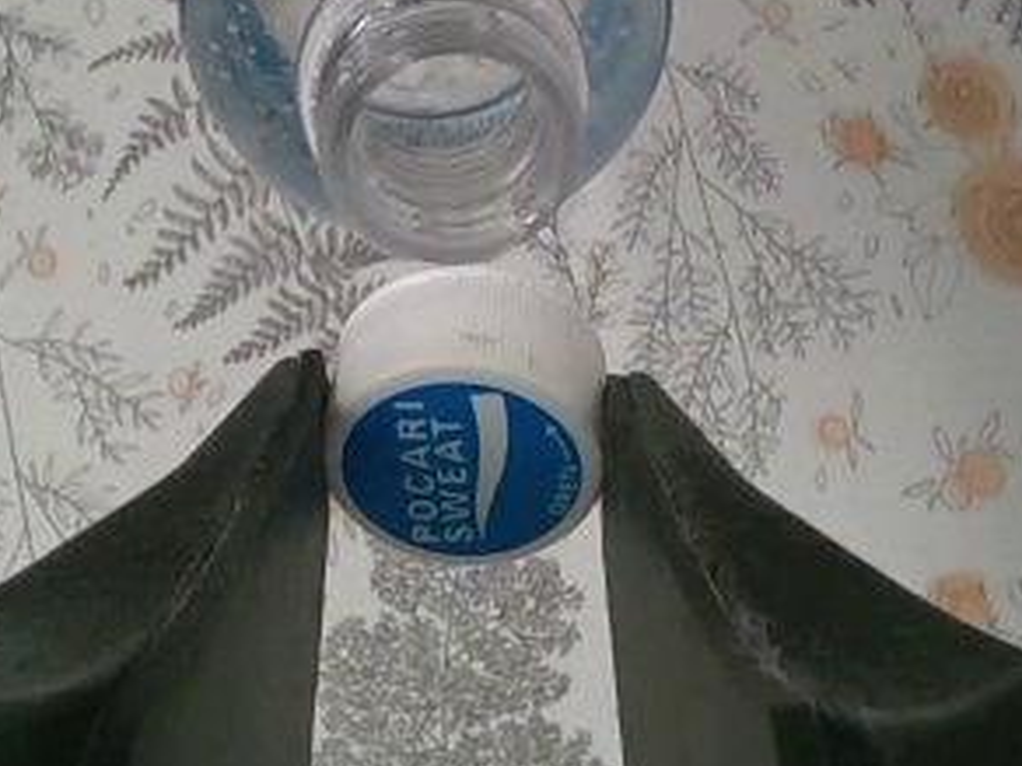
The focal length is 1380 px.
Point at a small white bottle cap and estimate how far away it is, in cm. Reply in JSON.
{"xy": [467, 372], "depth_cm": 13.8}
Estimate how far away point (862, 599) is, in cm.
8.4
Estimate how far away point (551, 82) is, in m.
0.16
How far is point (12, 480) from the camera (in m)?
0.38
